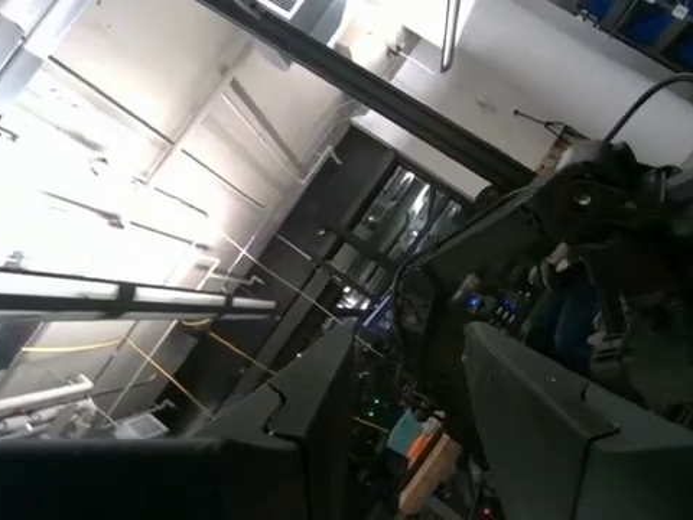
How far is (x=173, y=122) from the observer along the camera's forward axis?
320.7cm

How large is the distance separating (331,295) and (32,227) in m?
2.744

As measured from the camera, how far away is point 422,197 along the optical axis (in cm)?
495.4

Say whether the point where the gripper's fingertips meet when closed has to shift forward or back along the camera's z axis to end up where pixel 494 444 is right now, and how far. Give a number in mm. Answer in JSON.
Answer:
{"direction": "back", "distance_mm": 23}

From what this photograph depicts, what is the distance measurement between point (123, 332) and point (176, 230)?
99.1 cm

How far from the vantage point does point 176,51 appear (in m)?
2.889

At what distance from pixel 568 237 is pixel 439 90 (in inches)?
190.87

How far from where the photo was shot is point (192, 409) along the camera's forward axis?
4840mm

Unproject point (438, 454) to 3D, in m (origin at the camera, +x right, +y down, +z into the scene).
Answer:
(0.373, 0.788, 1.866)

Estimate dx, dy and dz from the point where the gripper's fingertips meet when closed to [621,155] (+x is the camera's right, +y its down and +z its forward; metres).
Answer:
(0.207, -0.106, 0.258)

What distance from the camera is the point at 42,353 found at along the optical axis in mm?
3291

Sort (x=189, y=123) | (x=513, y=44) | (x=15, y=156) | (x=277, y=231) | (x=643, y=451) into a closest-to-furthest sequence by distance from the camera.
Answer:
(x=643, y=451) < (x=15, y=156) < (x=189, y=123) < (x=513, y=44) < (x=277, y=231)

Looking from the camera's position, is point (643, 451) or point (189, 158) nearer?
point (643, 451)

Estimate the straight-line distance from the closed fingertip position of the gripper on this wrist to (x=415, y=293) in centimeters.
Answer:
39.1

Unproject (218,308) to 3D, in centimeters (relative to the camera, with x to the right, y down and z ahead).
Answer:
(-92.8, 35.4, 347.7)

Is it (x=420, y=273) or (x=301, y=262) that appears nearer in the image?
(x=420, y=273)

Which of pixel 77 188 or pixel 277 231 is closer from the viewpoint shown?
pixel 77 188

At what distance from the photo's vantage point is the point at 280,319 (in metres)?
4.866

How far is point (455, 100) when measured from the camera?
4.782 metres

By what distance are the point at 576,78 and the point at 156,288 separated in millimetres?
3989

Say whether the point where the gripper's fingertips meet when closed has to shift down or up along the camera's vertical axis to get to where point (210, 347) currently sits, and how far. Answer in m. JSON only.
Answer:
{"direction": "down", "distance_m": 0.888}

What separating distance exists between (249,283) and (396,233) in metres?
1.661

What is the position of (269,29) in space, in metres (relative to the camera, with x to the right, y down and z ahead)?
(-0.114, -0.341, 0.701)

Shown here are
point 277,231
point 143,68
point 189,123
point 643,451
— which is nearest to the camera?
point 643,451

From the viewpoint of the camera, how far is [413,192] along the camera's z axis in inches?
196.02

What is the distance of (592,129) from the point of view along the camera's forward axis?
429.9 centimetres

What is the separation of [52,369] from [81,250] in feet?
3.420
